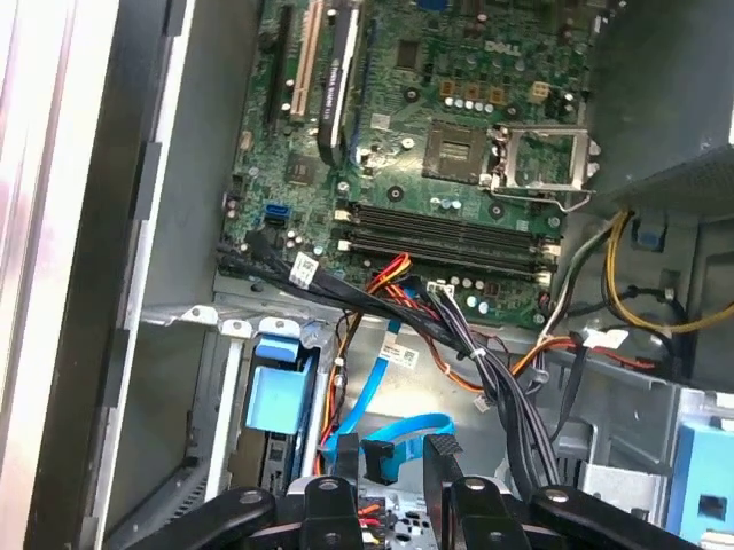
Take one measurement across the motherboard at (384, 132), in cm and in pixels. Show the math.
Physical size ≈ 24.6 cm
Edges: (244, 105), (584, 171)
Apparent size = √((584 − 244)² + (171 − 105)²) = 346 px
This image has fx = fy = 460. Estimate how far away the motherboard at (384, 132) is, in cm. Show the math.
Distance = focal length × physical size / apparent size = 460 × 24.6 / 346 = 32.7 cm
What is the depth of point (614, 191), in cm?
28.4
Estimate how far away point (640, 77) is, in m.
0.27
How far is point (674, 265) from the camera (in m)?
0.34
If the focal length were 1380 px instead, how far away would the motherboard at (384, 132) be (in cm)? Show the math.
Distance = focal length × physical size / apparent size = 1380 × 24.6 / 346 = 98.1 cm
